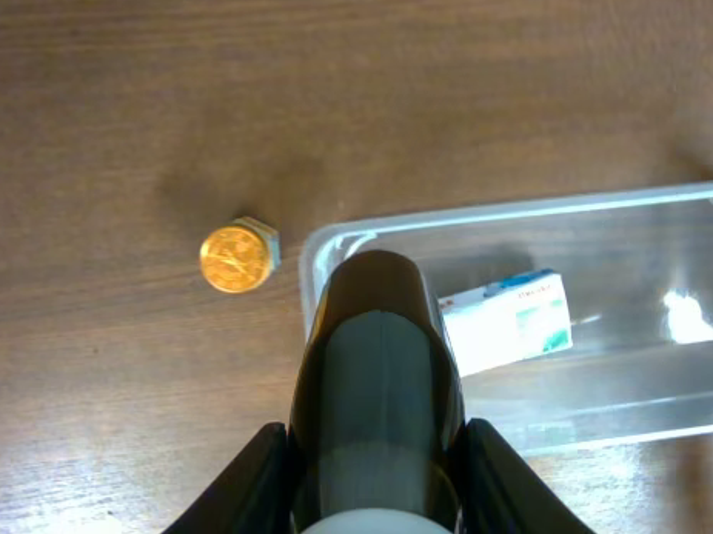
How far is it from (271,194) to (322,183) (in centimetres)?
3.4

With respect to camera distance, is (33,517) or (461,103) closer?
(461,103)

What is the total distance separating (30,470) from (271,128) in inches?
11.78

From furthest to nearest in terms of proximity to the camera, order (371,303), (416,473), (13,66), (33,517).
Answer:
(33,517)
(13,66)
(371,303)
(416,473)

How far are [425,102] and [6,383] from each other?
13.63 inches

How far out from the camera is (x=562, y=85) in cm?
32.6

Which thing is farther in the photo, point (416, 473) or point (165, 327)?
point (165, 327)

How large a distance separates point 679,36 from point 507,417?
0.289 metres

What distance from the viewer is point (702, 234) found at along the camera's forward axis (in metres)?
0.343

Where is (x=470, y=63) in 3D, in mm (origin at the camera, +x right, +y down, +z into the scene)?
(75, -133, 324)

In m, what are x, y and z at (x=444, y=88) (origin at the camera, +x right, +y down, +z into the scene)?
(0.058, -0.117, 0.326)

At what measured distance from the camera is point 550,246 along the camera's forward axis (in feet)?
1.126

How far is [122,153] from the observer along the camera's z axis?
0.332 metres

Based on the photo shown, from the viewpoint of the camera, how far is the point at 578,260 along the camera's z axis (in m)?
0.345

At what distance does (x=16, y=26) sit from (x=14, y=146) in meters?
0.073

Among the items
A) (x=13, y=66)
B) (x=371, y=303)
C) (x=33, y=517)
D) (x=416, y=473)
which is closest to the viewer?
(x=416, y=473)

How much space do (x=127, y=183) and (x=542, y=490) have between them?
332 mm

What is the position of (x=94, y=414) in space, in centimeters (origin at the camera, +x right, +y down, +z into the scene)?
(-18.5, 10.5, 36.1)

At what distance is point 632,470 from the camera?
1.221ft

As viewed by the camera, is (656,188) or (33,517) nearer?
(656,188)

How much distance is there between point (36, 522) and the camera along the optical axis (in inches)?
14.72

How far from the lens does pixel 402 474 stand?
75 mm

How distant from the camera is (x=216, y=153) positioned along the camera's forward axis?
0.332 meters
